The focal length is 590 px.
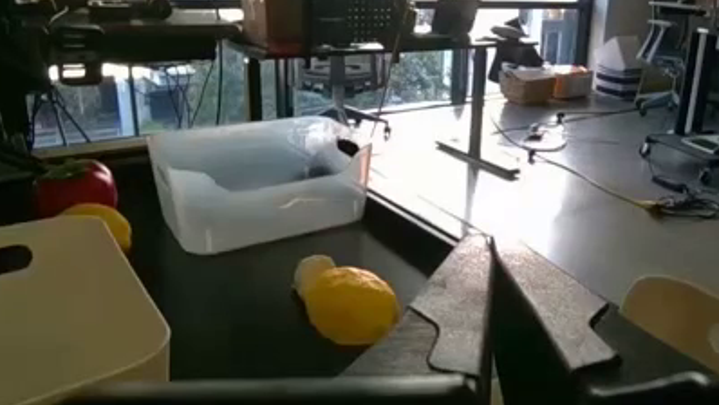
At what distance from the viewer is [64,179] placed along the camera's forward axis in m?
0.568

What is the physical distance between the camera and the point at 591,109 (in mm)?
4833

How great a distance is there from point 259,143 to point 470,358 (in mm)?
633

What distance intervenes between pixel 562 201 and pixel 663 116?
2316 millimetres

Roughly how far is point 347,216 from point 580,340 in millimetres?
533

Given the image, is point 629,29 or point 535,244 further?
point 629,29

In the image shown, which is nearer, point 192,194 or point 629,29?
point 192,194

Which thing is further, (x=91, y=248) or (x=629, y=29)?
(x=629, y=29)

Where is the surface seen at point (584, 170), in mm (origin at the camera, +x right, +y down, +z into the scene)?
(1335, -184, 3350)

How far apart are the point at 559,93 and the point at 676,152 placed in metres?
1.603

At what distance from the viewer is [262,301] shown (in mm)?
466

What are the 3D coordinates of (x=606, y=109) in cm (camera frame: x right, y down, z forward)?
(213.6, -80.1, 483.1)

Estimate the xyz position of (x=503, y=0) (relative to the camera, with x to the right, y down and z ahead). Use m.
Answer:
(1.177, -1.652, 4.622)

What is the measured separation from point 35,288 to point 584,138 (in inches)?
160.76

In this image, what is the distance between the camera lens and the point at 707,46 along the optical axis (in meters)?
3.568

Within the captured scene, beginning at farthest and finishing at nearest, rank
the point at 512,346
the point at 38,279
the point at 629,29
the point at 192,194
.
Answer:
the point at 629,29 > the point at 192,194 > the point at 38,279 > the point at 512,346

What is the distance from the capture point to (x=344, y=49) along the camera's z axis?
2541mm

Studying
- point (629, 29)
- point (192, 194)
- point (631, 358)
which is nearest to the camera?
point (631, 358)

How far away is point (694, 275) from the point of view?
2.165 m

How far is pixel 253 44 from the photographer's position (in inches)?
97.52

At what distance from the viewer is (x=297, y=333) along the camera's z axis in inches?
16.73

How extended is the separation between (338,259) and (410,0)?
2.323m

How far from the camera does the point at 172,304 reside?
464mm
